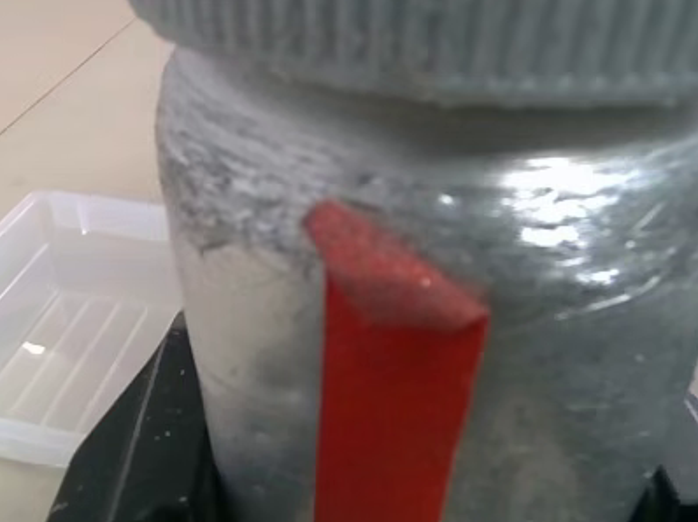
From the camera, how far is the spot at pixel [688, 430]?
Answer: 6.8 centimeters, roughly.
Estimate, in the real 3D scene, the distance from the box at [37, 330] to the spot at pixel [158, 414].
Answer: roughly 24.3 centimeters
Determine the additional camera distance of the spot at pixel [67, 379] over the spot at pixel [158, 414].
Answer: Depth difference is 19.4 centimeters.
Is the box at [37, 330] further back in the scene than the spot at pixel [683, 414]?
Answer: yes
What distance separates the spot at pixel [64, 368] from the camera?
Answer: 26.4 centimeters from the camera.
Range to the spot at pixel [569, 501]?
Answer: Somewhere near 5.8 centimeters.
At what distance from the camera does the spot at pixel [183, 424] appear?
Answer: Roughly 6.4 centimeters.
